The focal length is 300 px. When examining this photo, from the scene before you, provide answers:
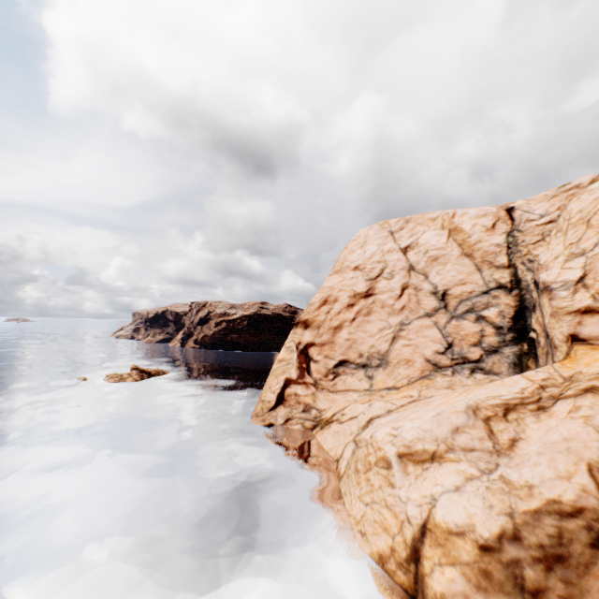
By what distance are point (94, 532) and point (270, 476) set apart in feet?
33.8

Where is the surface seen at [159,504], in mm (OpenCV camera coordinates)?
(-8380, 12248, 17938)

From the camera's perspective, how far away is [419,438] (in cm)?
1667

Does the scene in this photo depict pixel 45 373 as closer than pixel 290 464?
No

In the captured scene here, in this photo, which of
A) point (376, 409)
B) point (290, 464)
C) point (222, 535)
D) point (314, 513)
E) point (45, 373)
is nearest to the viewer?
point (222, 535)

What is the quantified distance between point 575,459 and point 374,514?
9.04m

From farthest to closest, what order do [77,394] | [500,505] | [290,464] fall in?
[77,394] > [290,464] > [500,505]

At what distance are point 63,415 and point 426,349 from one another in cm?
4052

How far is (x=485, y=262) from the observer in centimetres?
3431

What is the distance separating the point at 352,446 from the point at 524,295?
23881 mm

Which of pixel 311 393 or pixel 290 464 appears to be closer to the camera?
pixel 290 464

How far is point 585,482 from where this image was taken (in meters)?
11.2

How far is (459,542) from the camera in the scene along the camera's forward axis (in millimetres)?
11984

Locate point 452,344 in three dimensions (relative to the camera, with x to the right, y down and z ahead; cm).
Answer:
(1710, 507, 3347)

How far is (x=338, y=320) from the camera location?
42.2 metres

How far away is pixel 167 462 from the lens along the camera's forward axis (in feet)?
74.8

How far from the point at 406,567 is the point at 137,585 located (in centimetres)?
1149

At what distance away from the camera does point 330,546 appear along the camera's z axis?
15.1m

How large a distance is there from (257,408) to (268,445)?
23.6ft

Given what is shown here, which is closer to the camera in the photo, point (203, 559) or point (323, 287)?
point (203, 559)

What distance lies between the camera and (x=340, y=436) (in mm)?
26172

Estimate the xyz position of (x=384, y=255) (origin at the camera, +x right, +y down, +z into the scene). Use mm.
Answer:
(12541, -6582, 44344)

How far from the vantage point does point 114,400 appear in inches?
1507
